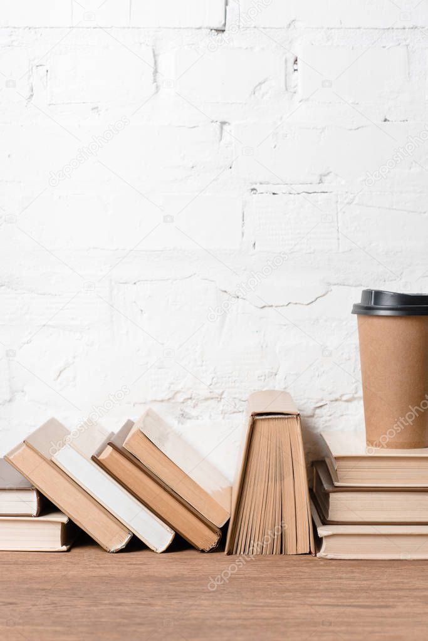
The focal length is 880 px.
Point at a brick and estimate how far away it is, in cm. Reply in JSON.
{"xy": [351, 73], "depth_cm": 94.6}
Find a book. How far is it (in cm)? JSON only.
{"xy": [272, 482], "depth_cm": 79.9}
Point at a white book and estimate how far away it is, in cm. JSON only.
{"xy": [111, 490], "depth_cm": 80.0}
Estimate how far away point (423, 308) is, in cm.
80.3
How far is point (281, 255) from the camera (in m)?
0.944
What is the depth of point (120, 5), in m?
0.948
